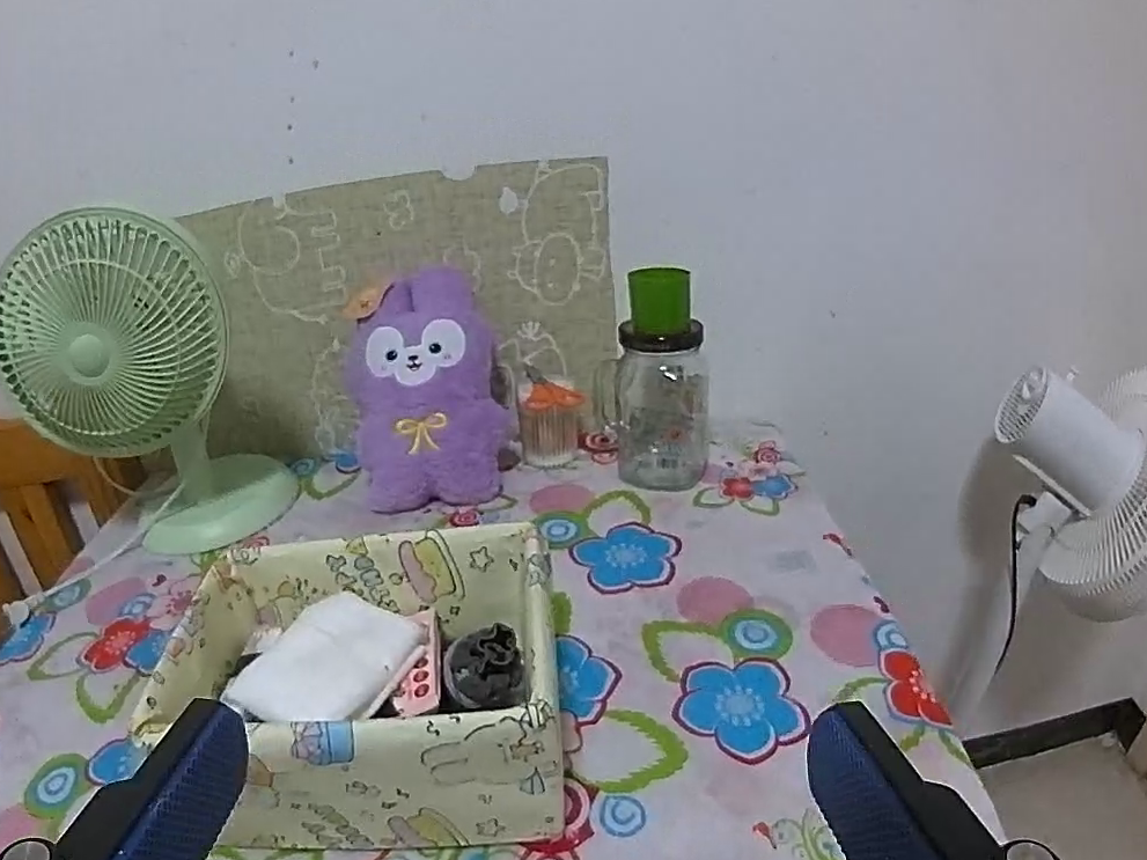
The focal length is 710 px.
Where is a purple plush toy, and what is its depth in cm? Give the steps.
Location: (418, 365)
Endpoints: (354, 402), (490, 380)
Span in the image = sqrt((490 - 354)^2 + (402 - 380)^2) = 138 px
Real span ≈ 12.4 cm
Distance = focal length * real span / span in the image = 710 * 12.4 / 138 = 63.8 cm
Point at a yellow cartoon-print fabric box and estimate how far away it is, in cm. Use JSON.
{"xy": [438, 778], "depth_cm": 28.9}
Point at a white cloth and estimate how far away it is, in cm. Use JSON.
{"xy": [342, 658], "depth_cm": 33.9}
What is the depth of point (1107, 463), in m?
0.534
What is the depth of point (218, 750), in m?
0.099
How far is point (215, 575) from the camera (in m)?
0.393
